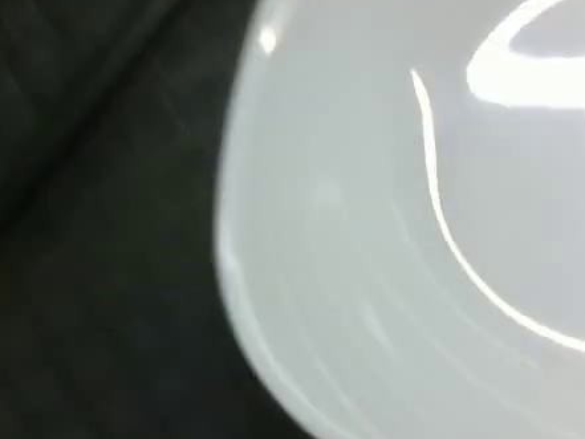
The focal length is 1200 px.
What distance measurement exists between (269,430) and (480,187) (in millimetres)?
54

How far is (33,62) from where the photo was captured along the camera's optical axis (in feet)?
0.724

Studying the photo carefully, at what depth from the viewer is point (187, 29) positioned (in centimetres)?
21.9

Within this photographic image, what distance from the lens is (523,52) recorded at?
0.207 metres

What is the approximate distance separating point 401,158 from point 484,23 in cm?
2.7

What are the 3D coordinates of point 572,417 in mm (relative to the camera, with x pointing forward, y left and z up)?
(188, -43, -31)

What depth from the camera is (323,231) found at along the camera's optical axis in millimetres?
187

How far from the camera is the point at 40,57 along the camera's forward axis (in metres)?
0.221

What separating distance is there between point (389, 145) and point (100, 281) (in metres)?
0.057

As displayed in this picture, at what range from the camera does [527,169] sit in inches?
8.05

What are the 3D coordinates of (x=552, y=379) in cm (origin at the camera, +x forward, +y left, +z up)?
(19.4, -4.1, -2.6)

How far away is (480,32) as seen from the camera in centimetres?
20.6

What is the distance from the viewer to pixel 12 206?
21.6 centimetres

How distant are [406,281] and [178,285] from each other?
4.2cm

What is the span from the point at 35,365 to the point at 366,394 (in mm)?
65

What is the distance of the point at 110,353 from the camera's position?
0.210 meters

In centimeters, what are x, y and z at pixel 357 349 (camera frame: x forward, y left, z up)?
(18.2, -1.0, -2.0)

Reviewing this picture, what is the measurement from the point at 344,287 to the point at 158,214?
4.4cm
